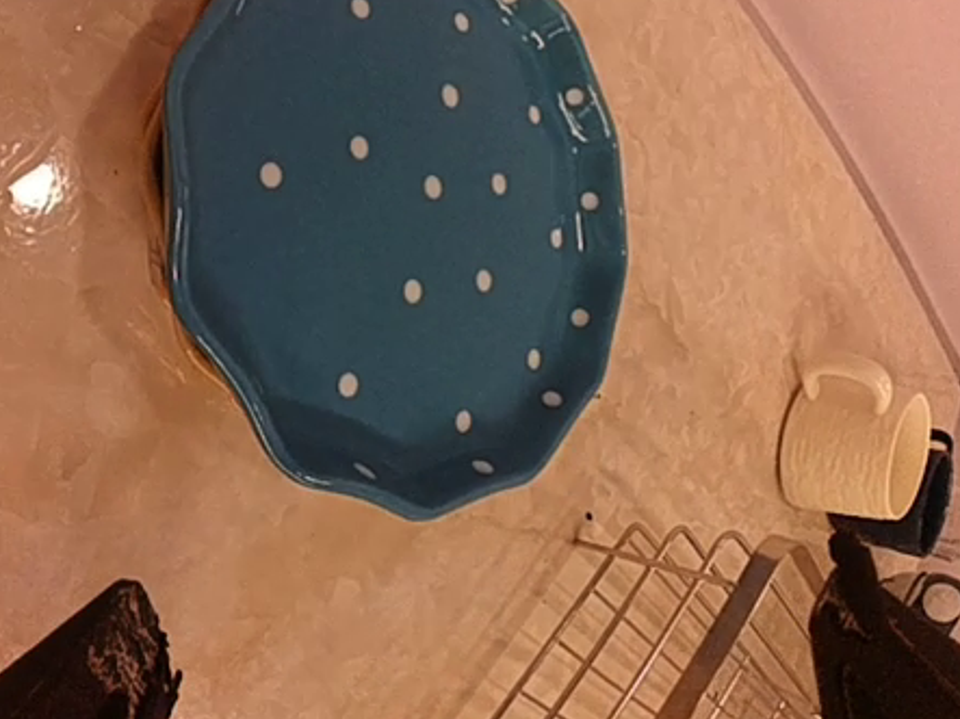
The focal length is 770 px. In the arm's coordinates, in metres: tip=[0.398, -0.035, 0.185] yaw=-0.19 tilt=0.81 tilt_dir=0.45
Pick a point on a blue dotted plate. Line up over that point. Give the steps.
Blue dotted plate: pixel (397, 202)
Going straight down, the gripper lands at: (131, 406)
Offset right in the image ≈ 0.072 m
Offset up in the image ≈ 0.064 m
Image right, in the arm's axes = (cos(yaw), sin(yaw)) = (cos(-0.19), sin(-0.19)) = (0.982, -0.189)
Image up, in the arm's axes = (-sin(yaw), cos(yaw)) = (0.189, 0.982)
Move = offset right · image right + offset up · image up = 0.072 · (0.982, -0.189) + 0.064 · (0.189, 0.982) = (0.083, 0.049) m
Goal = tip + move = (0.398, -0.035) + (0.083, 0.049) = (0.481, 0.014) m
Distance to move = √(0.083² + 0.049²) = 0.096 m
Lined up already (within 0.02 m)? 0.096 ≥ 0.02, so no
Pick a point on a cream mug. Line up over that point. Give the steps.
Cream mug: pixel (857, 440)
Going straight down, the gripper lands at: (131, 406)
Offset right in the image ≈ 0.419 m
Offset up in the image ≈ -0.085 m
Image right, in the arm's axes = (cos(yaw), sin(yaw)) = (cos(-0.19), sin(-0.19)) = (0.982, -0.189)
Image up, in the arm's axes = (-sin(yaw), cos(yaw)) = (0.189, 0.982)
Move = offset right · image right + offset up · image up = 0.419 · (0.982, -0.189) + (-0.085) · (0.189, 0.982) = (0.395, -0.163) m
Goal = tip + move = (0.398, -0.035) + (0.395, -0.163) = (0.793, -0.198) m
Distance to move = √(0.395² + (-0.163)²) = 0.427 m
Lined up already (within 0.02 m)? 0.427 ≥ 0.02, so no
